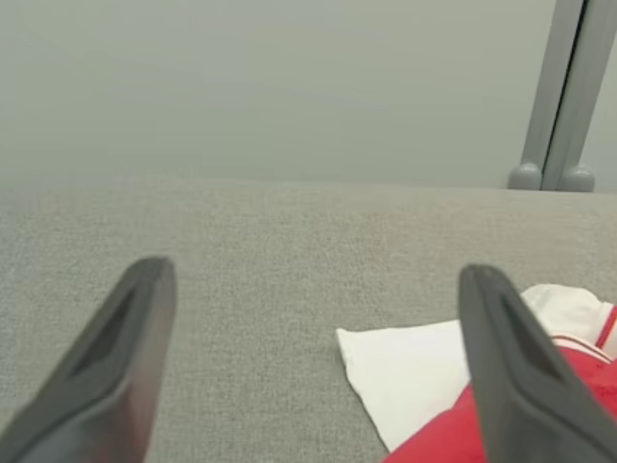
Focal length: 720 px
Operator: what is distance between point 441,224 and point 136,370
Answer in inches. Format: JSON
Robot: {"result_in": 15.6}
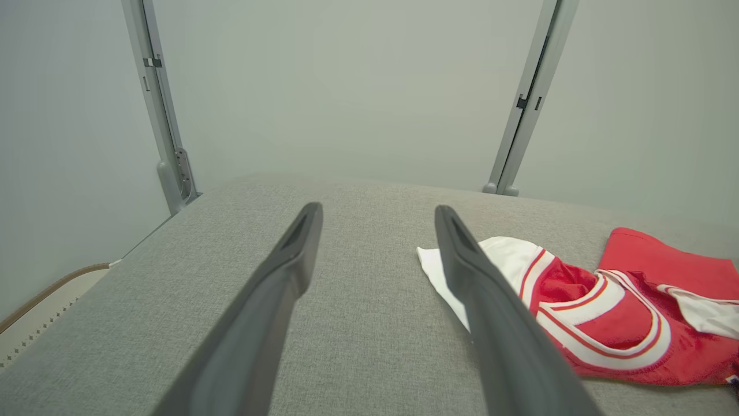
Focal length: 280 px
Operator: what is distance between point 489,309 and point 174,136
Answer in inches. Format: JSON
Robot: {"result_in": 41.6}
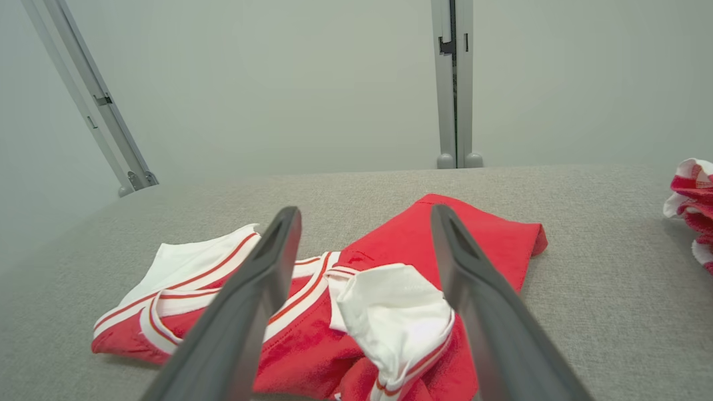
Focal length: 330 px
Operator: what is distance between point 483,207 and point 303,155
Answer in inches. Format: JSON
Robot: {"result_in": 25.5}
